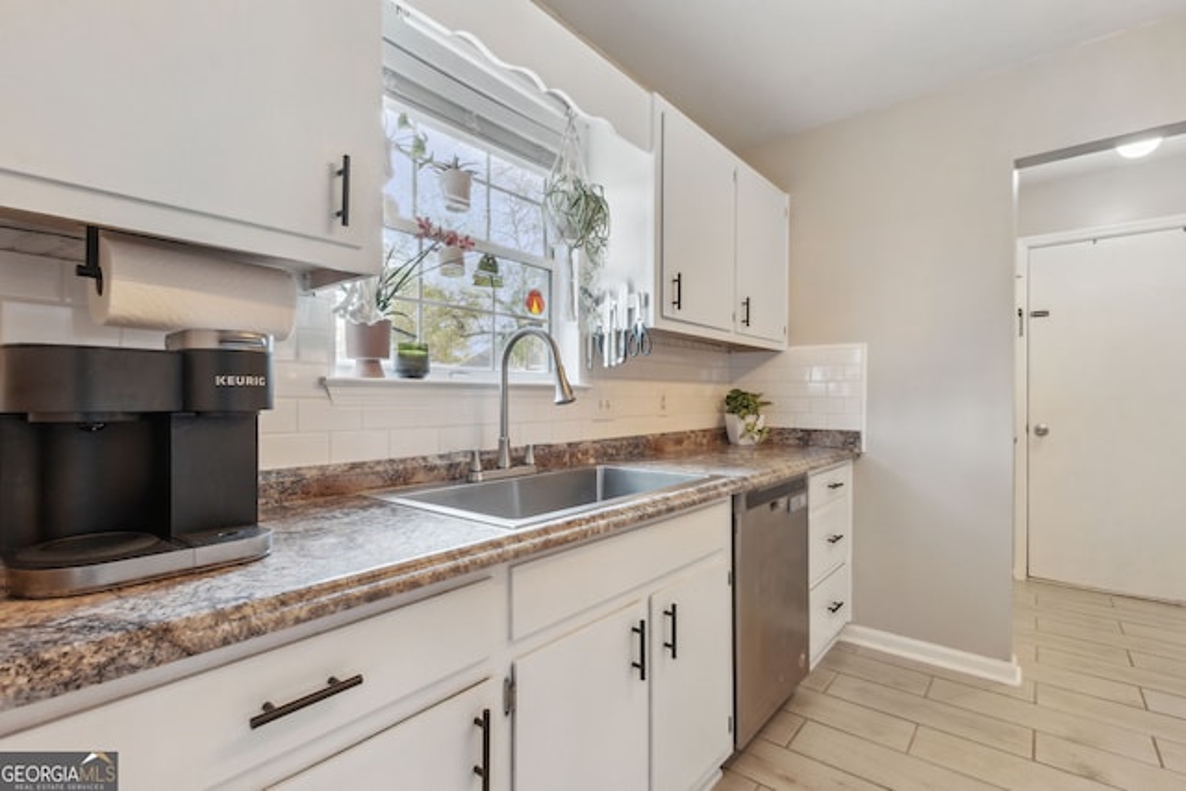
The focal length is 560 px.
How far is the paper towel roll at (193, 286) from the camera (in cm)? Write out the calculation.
Opposite edges: (89, 280), (294, 314)
Physical size ≈ 34.1 cm
Apparent size = √((294 − 89)² + (314 − 280)²) = 208 px
Distance = focal length × physical size ÷ apparent size = 560 × 34.1 ÷ 208 = 91.8 cm
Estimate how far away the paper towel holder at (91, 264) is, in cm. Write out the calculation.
Opposite edges: (93, 226), (98, 295)
Physical size ≈ 10.6 cm
Apparent size = √((98 − 93)² + (295 − 226)²) = 69 px
Distance = focal length × physical size ÷ apparent size = 560 × 10.6 ÷ 69 = 86.0 cm
